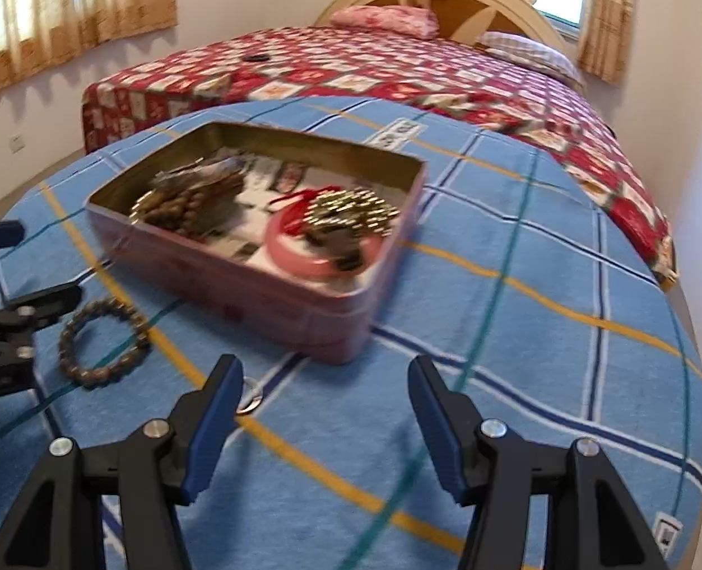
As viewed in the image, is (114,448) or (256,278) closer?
(114,448)

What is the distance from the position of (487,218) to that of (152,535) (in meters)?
0.283

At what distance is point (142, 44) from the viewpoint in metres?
1.435

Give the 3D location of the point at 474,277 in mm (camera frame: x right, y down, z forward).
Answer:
(80, -4, 212)

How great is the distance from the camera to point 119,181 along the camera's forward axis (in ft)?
0.656

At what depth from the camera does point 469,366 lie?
0.164 meters

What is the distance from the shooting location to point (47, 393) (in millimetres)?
122

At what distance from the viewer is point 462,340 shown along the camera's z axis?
17.7 centimetres

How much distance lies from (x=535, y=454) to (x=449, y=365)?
0.096 metres

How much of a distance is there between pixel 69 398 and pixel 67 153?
6.951 ft

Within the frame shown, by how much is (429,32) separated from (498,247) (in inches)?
78.88

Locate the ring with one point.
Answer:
[253,394]

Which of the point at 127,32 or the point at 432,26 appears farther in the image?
the point at 432,26

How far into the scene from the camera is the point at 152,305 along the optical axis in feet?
0.591

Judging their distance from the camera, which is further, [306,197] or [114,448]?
[306,197]

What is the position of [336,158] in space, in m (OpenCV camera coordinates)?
(-0.010, -0.100, 0.258)

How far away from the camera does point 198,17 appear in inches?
64.78

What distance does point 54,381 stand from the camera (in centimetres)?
12.9
